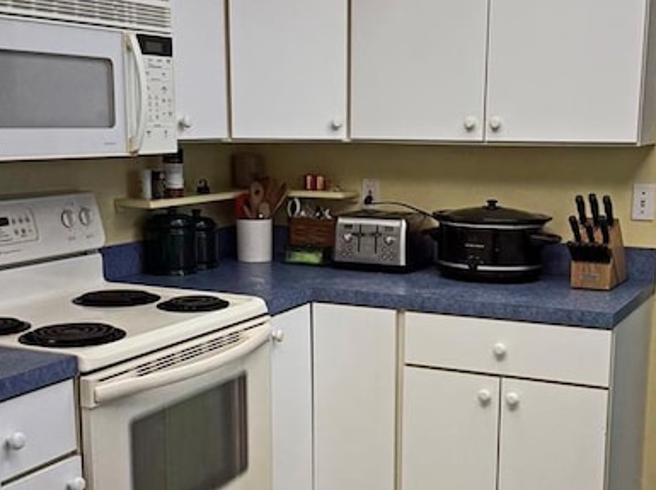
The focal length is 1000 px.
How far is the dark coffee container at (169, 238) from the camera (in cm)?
315.0
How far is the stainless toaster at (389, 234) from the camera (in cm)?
330.7
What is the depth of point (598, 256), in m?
3.027
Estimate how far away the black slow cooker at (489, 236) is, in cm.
310.5
